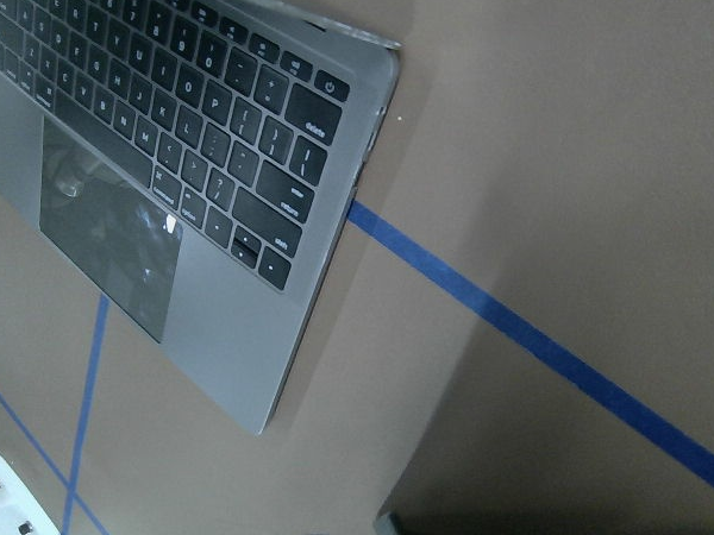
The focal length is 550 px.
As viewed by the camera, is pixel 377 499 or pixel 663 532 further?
pixel 377 499

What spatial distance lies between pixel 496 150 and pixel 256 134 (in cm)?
10.8

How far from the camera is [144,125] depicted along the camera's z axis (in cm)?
28.5

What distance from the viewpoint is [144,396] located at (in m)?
0.369

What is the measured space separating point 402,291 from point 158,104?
6.18 inches

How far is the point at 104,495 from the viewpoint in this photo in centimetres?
44.4

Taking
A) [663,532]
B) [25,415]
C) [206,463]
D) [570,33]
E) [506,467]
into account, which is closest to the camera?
[570,33]

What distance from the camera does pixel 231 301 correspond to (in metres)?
0.283

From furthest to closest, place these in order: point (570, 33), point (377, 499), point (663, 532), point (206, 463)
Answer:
point (206, 463)
point (377, 499)
point (663, 532)
point (570, 33)

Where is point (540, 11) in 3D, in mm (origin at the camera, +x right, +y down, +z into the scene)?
(58, -82, 175)

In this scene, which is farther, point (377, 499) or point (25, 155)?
point (25, 155)

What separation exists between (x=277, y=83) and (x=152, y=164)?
0.324 ft

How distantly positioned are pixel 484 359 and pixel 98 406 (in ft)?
1.049

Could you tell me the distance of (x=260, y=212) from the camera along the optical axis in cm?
25.5

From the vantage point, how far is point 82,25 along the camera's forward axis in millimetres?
293

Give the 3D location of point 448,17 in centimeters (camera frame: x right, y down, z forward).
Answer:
(3.2, -8.7, 19.1)

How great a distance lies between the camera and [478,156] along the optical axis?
0.198m

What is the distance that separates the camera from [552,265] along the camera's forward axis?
0.194 meters

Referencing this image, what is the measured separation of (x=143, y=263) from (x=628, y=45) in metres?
0.265

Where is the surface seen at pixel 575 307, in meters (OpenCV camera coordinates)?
(0.076, 0.014, 0.193)

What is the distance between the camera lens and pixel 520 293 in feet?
0.666

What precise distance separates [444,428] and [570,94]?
0.142m

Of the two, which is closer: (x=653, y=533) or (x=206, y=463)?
(x=653, y=533)
